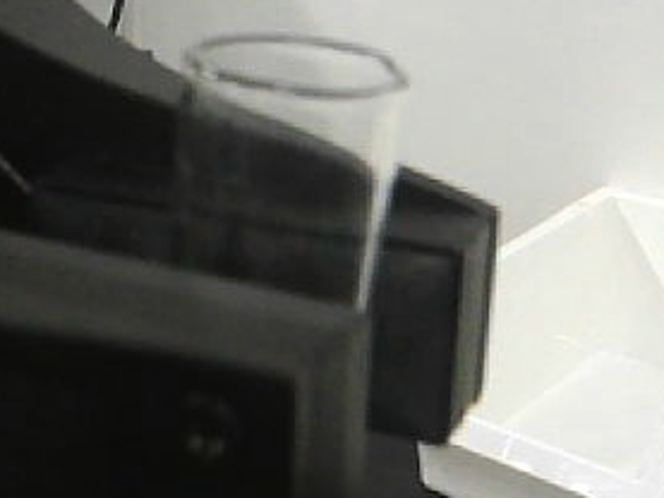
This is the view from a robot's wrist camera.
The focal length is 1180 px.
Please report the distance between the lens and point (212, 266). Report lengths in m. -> 0.108
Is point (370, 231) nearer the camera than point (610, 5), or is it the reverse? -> point (370, 231)
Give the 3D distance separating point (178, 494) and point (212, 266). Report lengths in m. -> 0.033
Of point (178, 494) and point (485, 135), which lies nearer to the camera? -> point (178, 494)
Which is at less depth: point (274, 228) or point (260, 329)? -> point (260, 329)
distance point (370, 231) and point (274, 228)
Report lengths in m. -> 0.009
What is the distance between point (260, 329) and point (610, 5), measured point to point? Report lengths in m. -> 0.708
